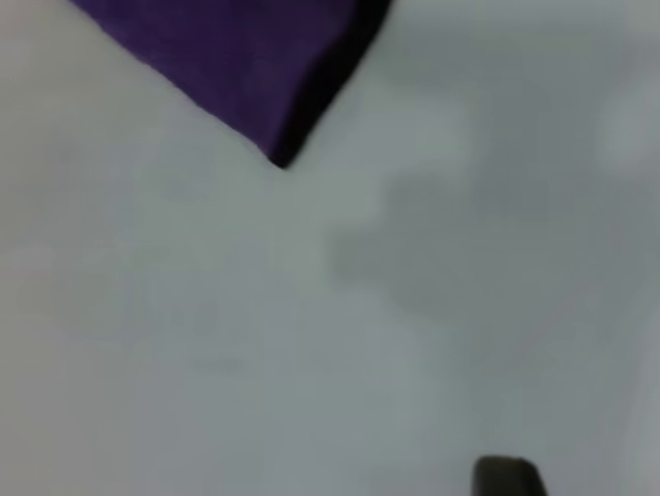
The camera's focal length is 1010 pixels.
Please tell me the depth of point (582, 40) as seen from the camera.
412 millimeters
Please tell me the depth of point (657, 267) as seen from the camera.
420 millimeters
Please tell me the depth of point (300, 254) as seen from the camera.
421 millimeters
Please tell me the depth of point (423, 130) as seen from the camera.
415 millimeters
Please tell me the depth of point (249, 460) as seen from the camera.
430 millimeters
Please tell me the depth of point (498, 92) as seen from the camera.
414 millimeters
